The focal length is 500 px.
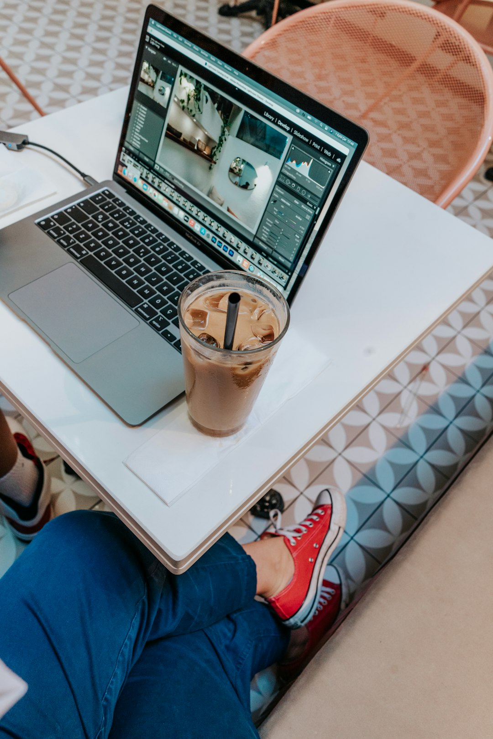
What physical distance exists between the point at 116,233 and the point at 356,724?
30.9 inches

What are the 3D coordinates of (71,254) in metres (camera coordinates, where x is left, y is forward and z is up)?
(0.26, 0.73, 0.17)

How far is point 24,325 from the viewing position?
0.66 meters

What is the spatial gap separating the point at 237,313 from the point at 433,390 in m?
1.20

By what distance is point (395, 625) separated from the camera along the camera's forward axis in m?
0.78

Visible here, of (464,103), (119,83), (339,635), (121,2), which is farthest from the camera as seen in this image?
(121,2)

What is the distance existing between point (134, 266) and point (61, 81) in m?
1.97

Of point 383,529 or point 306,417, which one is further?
point 383,529

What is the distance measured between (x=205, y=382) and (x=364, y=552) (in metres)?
0.89

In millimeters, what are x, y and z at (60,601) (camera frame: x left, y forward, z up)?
(234, 628, -291)

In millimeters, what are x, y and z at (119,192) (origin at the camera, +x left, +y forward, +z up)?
(204, 802, 284)

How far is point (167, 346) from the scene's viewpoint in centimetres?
65

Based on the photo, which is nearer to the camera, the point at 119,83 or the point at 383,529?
the point at 383,529

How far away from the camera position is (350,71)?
124 cm

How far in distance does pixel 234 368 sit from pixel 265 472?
0.15m

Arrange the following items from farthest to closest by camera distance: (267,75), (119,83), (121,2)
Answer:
(121,2) > (119,83) > (267,75)

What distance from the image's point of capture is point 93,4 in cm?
268

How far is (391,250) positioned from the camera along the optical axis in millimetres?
819

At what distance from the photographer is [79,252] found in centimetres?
73

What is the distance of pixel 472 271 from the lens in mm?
811

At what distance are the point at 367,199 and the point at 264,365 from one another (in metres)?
0.51

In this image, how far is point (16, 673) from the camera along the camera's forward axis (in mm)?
561

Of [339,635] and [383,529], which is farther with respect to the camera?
[383,529]
